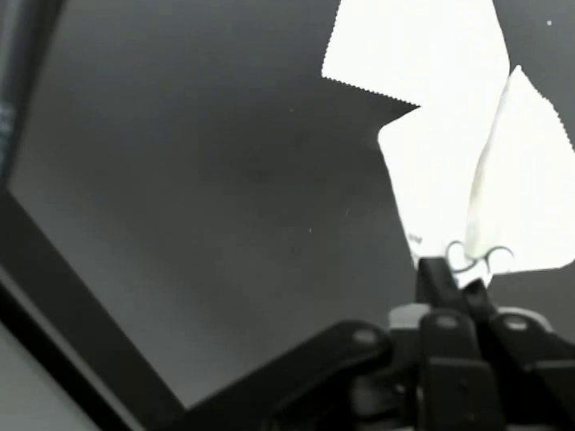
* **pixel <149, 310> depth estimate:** 471 mm
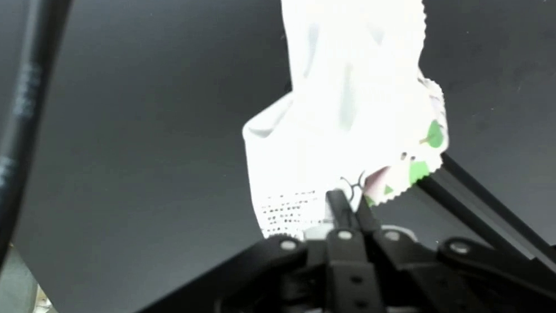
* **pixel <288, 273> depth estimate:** 115 mm
